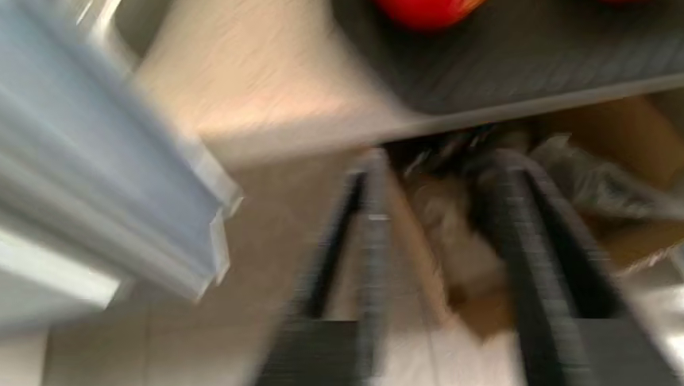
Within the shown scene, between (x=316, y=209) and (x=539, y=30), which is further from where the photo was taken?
(x=316, y=209)

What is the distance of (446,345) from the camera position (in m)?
1.067

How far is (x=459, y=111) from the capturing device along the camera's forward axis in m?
0.309

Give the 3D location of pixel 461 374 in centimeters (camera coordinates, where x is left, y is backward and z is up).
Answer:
(-24.3, -104.1, -36.4)

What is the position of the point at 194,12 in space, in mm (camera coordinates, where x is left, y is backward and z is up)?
(111, -407, 138)

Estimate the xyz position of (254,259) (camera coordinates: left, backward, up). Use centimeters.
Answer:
(19.5, -122.4, -14.8)

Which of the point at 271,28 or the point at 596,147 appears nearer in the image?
the point at 271,28

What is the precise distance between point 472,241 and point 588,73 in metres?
0.822

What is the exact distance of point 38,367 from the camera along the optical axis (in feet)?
3.525

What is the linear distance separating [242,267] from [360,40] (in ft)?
3.153

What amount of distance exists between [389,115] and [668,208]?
784mm

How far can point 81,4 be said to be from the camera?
13.55 inches

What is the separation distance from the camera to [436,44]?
1.071 ft

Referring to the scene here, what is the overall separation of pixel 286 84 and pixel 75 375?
1.077 meters

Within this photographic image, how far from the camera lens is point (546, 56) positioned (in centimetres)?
31.4

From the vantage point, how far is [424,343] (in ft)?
3.523

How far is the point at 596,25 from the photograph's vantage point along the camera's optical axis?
1.037 feet

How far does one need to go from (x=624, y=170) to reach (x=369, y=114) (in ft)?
2.487

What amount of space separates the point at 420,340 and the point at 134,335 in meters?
0.626

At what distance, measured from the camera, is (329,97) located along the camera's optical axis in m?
0.346

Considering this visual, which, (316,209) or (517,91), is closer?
(517,91)
